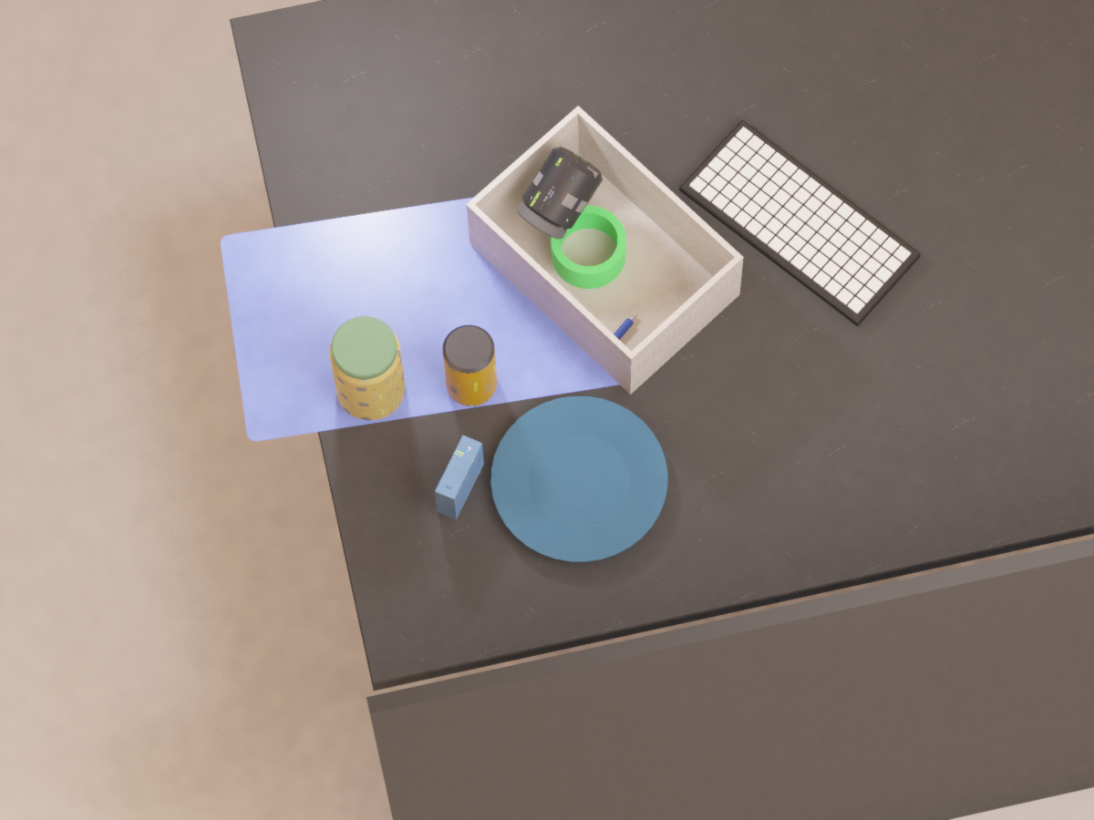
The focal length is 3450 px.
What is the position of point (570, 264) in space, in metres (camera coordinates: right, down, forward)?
(0.030, -0.188, 4.448)

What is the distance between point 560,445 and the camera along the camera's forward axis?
4408 millimetres

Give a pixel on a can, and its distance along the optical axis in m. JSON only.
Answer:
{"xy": [469, 365], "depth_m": 4.322}

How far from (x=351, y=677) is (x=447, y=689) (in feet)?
4.022

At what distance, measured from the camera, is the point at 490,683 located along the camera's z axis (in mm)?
3947

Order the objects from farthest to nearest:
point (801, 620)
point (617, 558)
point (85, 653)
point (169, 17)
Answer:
point (169, 17) > point (85, 653) > point (617, 558) > point (801, 620)

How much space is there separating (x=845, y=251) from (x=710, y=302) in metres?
0.208

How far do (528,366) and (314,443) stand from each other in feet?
2.992

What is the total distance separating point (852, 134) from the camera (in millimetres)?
4568

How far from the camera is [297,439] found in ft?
17.377

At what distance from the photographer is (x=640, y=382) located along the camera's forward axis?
443.0cm

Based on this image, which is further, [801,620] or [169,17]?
[169,17]

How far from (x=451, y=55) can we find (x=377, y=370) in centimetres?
54.4

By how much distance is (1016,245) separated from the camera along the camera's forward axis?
450.6cm

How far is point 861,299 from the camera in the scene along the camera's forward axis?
4.463 metres

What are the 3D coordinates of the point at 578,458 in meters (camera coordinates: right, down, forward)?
(0.040, 0.062, 4.401)

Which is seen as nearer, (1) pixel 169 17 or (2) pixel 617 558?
(2) pixel 617 558

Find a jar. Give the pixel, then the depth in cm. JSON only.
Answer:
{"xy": [559, 192], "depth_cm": 439.1}

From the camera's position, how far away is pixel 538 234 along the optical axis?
4517mm
